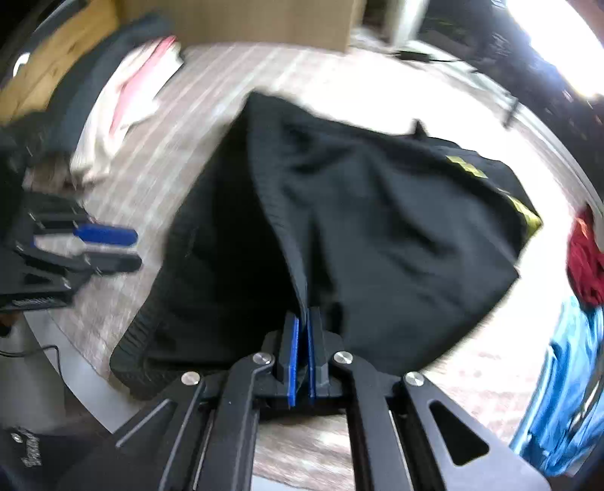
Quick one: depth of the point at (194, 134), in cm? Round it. 26 centimetres
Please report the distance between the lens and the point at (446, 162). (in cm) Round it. 19 centimetres
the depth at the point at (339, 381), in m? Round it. 0.07 metres
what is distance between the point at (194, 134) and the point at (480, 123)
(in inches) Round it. 19 inches
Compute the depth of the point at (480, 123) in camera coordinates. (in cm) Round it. 28 centimetres
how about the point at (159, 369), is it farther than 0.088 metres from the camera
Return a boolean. true
